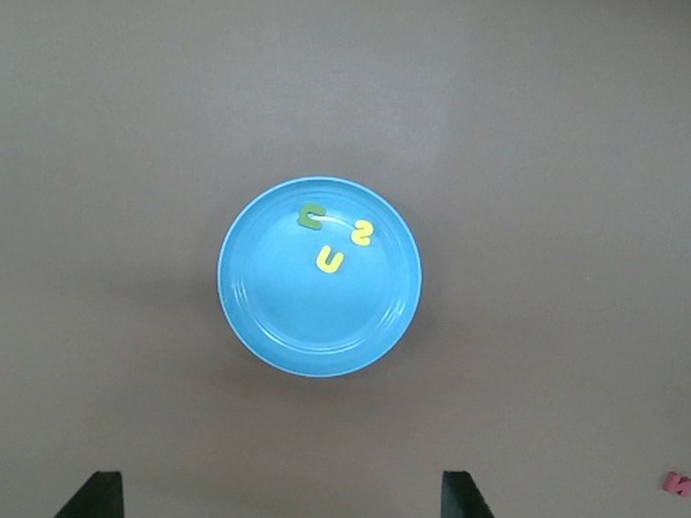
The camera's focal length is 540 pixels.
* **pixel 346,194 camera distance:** 527 millimeters.
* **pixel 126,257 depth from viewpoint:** 539 millimeters.
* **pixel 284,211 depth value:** 530 millimeters.
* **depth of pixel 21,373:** 549 millimeters.
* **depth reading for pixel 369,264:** 543 millimeters.
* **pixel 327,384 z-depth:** 566 millimeters.
